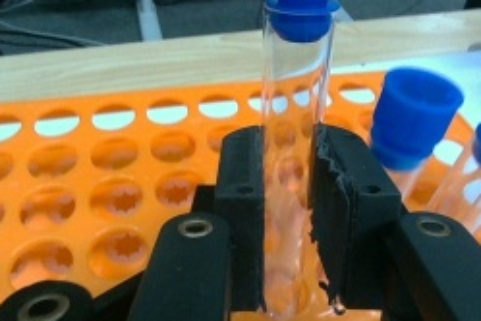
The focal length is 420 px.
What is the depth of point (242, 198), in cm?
7.3
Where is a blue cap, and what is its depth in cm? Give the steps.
Location: (422, 97)
Endpoints: (377, 103), (442, 136)
Size in pixels = √((442 − 377)² + (136 − 103)²) = 73 px
Actual size ≈ 1.5 cm
Distance from the camera = focal length × actual size / size in pixels = 420 × 1.5 / 73 = 8.6 cm
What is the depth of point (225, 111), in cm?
19.5
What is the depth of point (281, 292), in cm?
10.0
